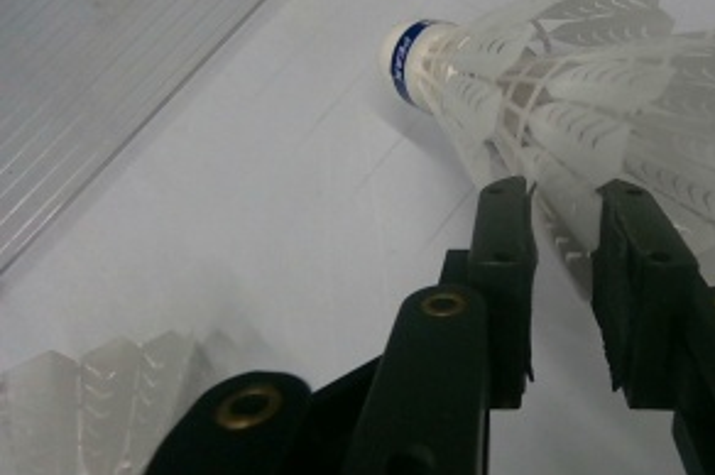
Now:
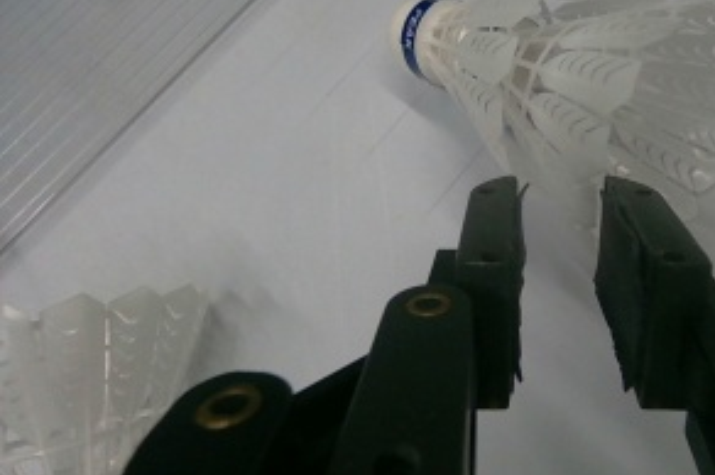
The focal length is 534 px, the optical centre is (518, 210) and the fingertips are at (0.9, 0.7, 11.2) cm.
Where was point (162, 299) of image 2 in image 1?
[141, 350]
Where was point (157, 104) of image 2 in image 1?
[146, 130]
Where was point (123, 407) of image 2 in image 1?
[99, 467]
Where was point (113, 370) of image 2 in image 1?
[87, 431]
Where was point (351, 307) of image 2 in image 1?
[343, 347]
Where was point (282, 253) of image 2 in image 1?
[272, 289]
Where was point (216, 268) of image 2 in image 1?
[205, 305]
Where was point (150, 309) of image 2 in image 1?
[128, 361]
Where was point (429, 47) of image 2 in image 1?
[420, 76]
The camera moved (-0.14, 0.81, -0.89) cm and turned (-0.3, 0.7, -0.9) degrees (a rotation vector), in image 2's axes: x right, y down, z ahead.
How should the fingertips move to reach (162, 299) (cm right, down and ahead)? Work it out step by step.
In image 1: (141, 350)
Lens distortion: small
With the camera's turn undone = (141, 350) rotated by (0.3, -0.7, 0.9) degrees = (129, 342)
Parallax in y = 342 - 299 = 43 px
Pixels from centre = 342 - 210 = 132 px
Depth = (focal length * move down - pixels from centre * move ahead) / parallax = (534 * 0.81 - 132 * (-0.89)) / 43 = (432.54 - (-117.48)) / 43 = 550.02 / 43 = 12.8 cm
Right of the camera = (x - centre x) * depth / focal length = (162 - 518) * 12.8 / 534 = -8.5 cm
Down from the camera = (y - centre y) * depth / focal length = (299 - 210) * 12.8 / 534 = 2.1 cm
From the fingertips = (right, down, depth) - fingertips = (-8.5, 2.1, 12.8) - (0.9, 0.7, 11.2) = (-9.4, 1.4, 1.6) cm
Between the fingers? no
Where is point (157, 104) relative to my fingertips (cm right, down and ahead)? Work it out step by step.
In image 1: (146, 130)
Lens distortion: small
With the camera's turn undone = (146, 130) rotated by (0.3, -0.7, 0.9) degrees = (137, 120)
Parallax in x = 137 - 157 = -20 px
Pixels from centre = 137 - 518 = -381 px
Depth = (focal length * move right - pixels from centre * move ahead) / parallax = (534 * (-0.14) - (-381) * (-0.89)) / (-20) = (-74.76 - 339.09) / (-20) = -413.85 / (-20) = 20.7 cm
Right of the camera = (x - centre x) * depth / focal length = (157 - 518) * 20.7 / 534 = -14.0 cm
Down from the camera = (y - centre y) * depth / focal length = (104 - 210) * 20.7 / 534 = -4.1 cm
From the fingertips = (right, down, depth) - fingertips = (-14.0, -4.1, 20.7) - (0.9, 0.7, 11.2) = (-14.9, -4.8, 9.5) cm
Between the fingers? no
